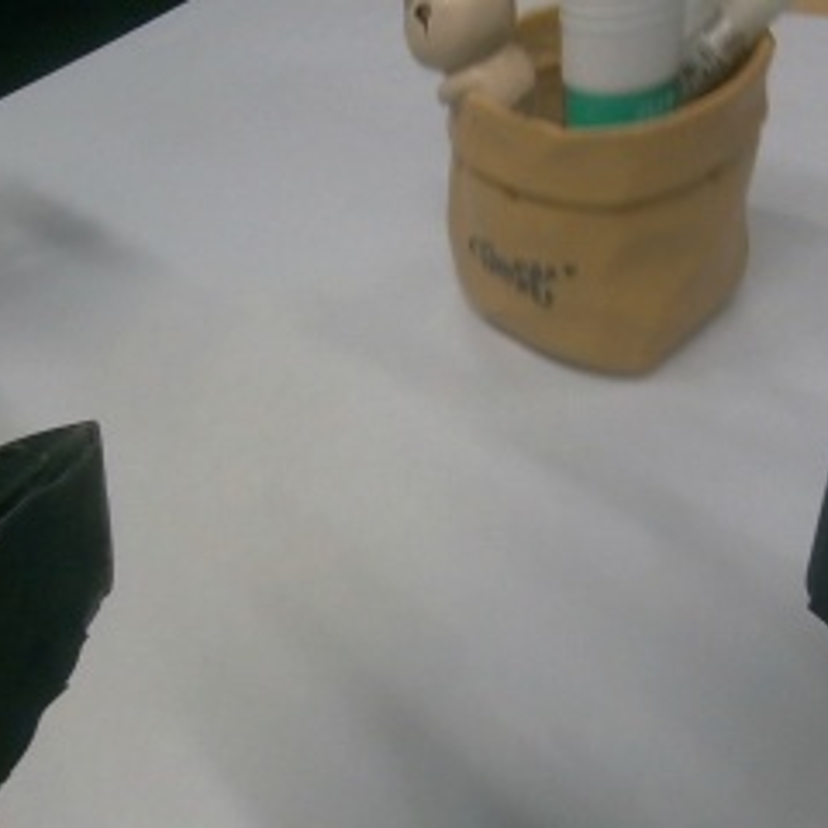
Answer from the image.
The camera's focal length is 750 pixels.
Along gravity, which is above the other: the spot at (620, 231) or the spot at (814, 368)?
The spot at (620, 231).
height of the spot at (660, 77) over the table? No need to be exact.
8 cm.
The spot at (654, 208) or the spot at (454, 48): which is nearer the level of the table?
The spot at (654, 208).
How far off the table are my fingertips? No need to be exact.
7 cm.
